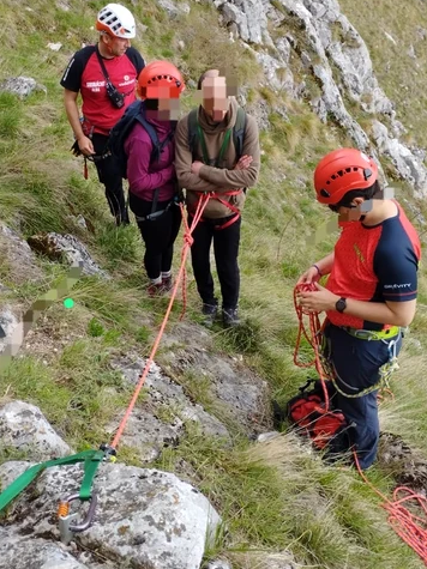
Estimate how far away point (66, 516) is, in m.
1.974
